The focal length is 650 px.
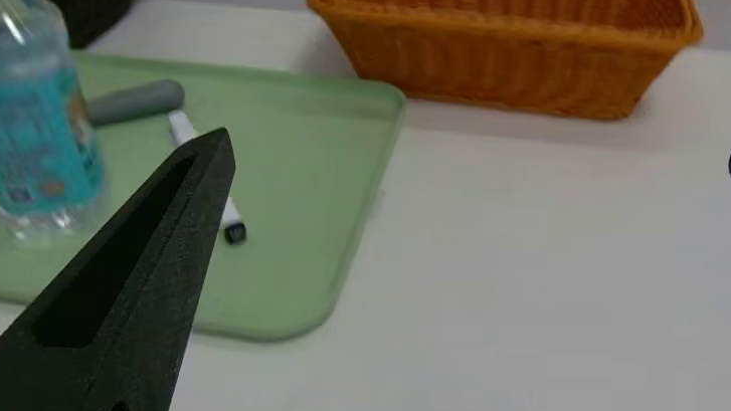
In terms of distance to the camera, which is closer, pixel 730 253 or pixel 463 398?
pixel 463 398

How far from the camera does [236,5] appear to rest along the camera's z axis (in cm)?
69.9

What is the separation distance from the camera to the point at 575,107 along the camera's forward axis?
496mm

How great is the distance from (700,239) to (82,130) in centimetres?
37.4

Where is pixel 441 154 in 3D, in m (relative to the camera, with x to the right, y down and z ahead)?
(0.056, -0.037, 0.469)

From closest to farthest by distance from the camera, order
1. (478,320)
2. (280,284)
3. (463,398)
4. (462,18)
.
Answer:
1. (463,398)
2. (478,320)
3. (280,284)
4. (462,18)

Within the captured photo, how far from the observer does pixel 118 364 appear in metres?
0.08

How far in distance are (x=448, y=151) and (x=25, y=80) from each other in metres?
0.27

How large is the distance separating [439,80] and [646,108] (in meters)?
0.17

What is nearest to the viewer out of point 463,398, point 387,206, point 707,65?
point 463,398

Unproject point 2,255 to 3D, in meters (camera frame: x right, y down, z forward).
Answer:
(-0.209, 0.029, 0.397)

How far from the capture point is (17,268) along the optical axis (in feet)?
1.27

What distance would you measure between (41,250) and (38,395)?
364 millimetres

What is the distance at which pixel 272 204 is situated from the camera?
0.43 m

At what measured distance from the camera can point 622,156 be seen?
464 millimetres

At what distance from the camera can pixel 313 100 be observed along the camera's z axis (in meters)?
0.53

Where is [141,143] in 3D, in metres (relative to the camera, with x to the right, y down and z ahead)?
(-0.161, -0.046, 0.485)

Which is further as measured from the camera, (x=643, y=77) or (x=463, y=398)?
(x=643, y=77)

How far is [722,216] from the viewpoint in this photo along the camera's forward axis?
1.337ft

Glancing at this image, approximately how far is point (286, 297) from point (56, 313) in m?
0.28

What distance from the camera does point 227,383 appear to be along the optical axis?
12.70 inches

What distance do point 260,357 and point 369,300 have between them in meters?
0.07

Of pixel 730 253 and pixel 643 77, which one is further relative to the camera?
pixel 643 77
